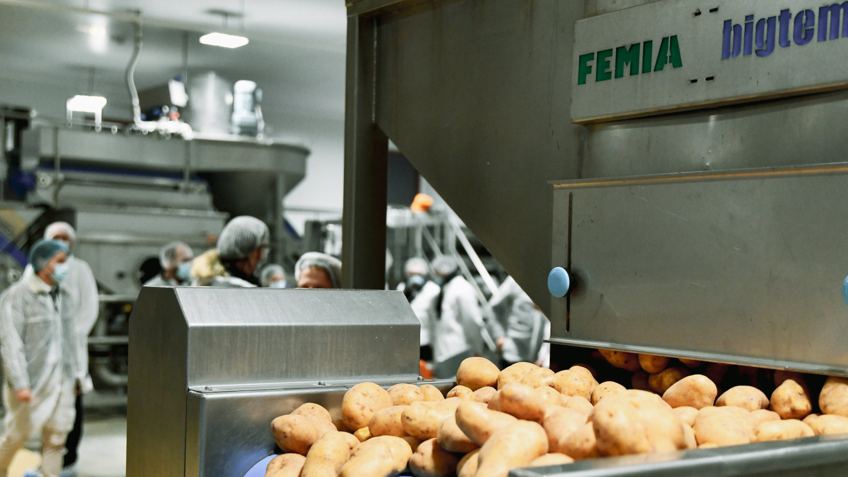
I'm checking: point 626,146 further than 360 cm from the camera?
nope

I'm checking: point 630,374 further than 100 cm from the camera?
yep

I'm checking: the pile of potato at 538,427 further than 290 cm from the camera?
nope

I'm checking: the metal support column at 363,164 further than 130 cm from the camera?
yep

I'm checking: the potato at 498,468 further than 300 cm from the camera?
nope

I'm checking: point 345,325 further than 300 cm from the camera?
nope

